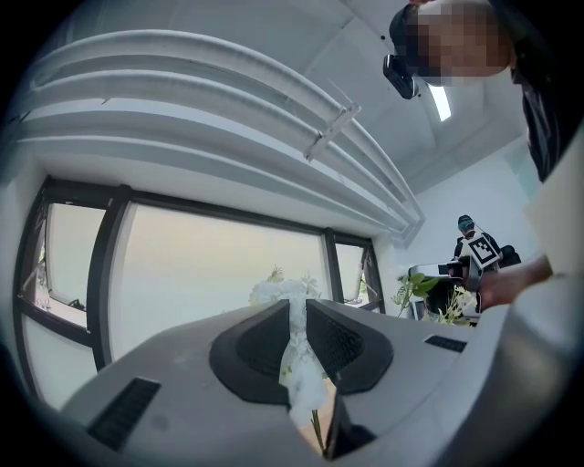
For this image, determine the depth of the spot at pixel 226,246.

84.5 centimeters

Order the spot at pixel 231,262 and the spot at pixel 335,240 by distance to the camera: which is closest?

the spot at pixel 231,262

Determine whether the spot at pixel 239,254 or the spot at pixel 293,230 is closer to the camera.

the spot at pixel 239,254

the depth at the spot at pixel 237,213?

89.1 centimeters

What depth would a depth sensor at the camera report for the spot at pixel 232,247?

86.4 centimeters

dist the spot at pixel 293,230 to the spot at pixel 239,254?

49.3 centimeters

